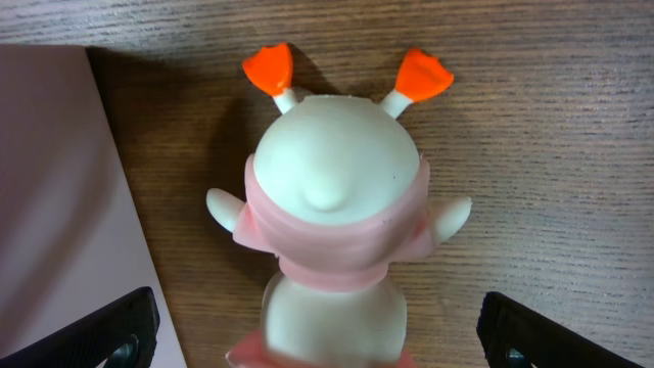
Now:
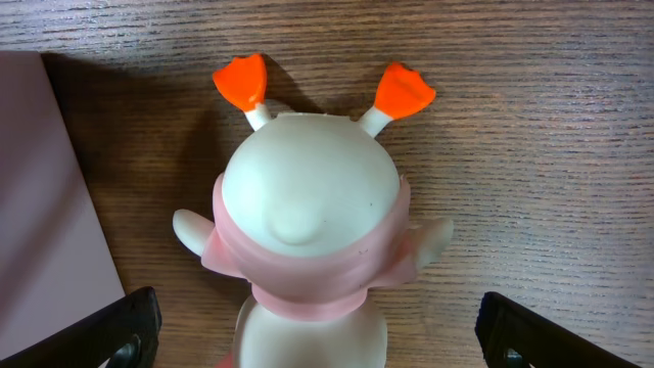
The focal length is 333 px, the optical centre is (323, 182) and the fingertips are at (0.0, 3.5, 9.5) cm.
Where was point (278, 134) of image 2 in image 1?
[307, 114]
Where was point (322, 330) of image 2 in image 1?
[346, 301]
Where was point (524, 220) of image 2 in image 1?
[541, 201]
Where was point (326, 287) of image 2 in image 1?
[352, 256]
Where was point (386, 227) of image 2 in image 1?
[408, 199]
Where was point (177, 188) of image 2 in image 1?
[207, 172]
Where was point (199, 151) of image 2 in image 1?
[228, 137]
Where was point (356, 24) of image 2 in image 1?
[377, 12]
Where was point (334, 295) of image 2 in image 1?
[359, 265]
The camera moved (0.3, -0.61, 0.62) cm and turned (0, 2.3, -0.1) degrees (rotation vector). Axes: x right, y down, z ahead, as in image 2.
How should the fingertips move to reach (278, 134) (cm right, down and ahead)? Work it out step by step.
Match in image 1: (307, 114)
Lens distortion: small
Without the rotation = (307, 114) rotated by (0, -2.3, 0.1) degrees = (294, 114)
Disparity in y = 114 - 134 = -20 px
Pixels from centre = 114 - 182 = -68 px
Depth = (focal length × move down - pixels from centre × move ahead) / disparity = (333 × (-0.61) - (-68) × 0.62) / (-20) = (-203.13 - (-42.16)) / (-20) = -160.97 / (-20) = 8.0 cm
Right of the camera = (x - centre x) × depth / focal length = (278 - 323) × 8.0 / 333 = -1.1 cm
Down from the camera = (y - centre y) × depth / focal length = (134 - 182) × 8.0 / 333 = -1.2 cm
From the fingertips = (right, down, depth) - fingertips = (-1.1, -1.2, 8.0) - (0.0, 3.5, 9.5) = (-1.1, -4.7, -1.5) cm
Between the fingers? no
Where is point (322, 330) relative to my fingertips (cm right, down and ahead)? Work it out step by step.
Match in image 1: (346, 301)
Lens distortion: small
Without the rotation = (346, 301) rotated by (0, -2.3, 0.1) degrees = (332, 301)
Disparity in y = 301 - 330 = -29 px
Pixels from centre = 301 - 182 = 119 px
Depth = (focal length × move down - pixels from centre × move ahead) / disparity = (333 × (-0.61) - 119 × 0.62) / (-29) = (-203.13 - 73.78) / (-29) = -276.91 / (-29) = 9.5 cm
Right of the camera = (x - centre x) × depth / focal length = (322 - 323) × 9.5 / 333 = 0.0 cm
Down from the camera = (y - centre y) × depth / focal length = (330 - 182) × 9.5 / 333 = 4.2 cm
From the fingertips = (right, down, depth) - fingertips = (0.0, 4.2, 9.5) - (0.0, 3.5, 9.5) = (0.0, 0.7, 0.0) cm
Between the fingers? yes
